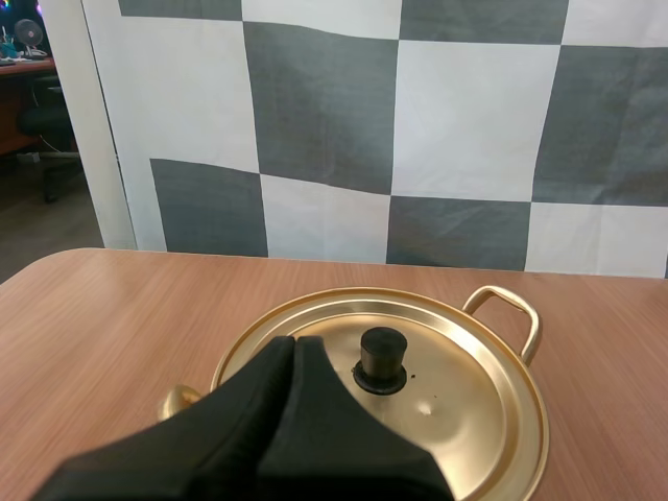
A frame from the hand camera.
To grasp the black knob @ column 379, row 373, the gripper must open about 2.2 centimeters.
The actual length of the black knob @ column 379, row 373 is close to 3.6 centimeters.
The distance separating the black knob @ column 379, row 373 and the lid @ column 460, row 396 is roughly 4.5 centimeters.
